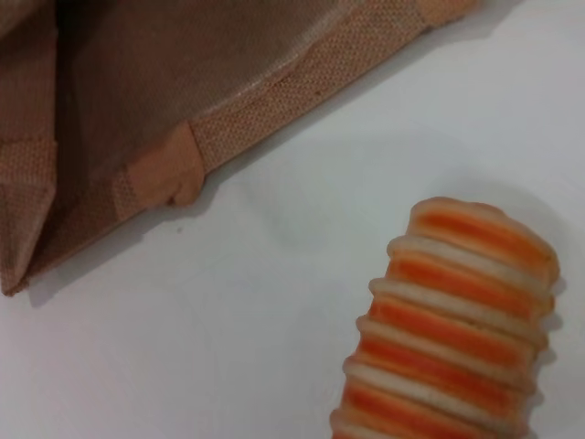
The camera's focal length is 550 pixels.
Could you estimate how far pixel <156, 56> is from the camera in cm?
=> roughly 31.4 centimetres
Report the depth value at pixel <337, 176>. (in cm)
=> roughly 25.7 centimetres
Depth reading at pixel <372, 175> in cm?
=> roughly 25.1 centimetres
